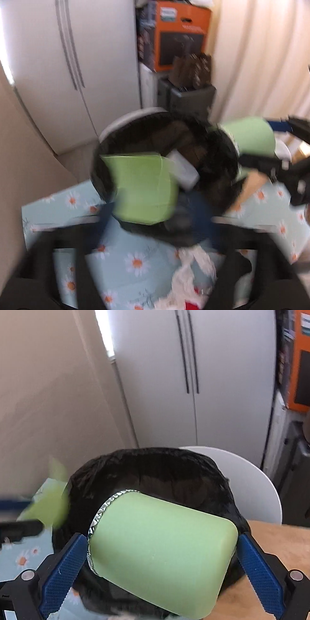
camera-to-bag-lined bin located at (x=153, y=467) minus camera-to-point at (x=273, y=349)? -0.440m.
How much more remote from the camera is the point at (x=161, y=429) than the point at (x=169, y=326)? 0.554m.
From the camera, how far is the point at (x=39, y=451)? 0.613m.
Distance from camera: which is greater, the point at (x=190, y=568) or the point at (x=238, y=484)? The point at (x=238, y=484).
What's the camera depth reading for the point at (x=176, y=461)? 0.306m.
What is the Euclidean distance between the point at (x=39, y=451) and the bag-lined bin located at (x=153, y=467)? 0.497m.
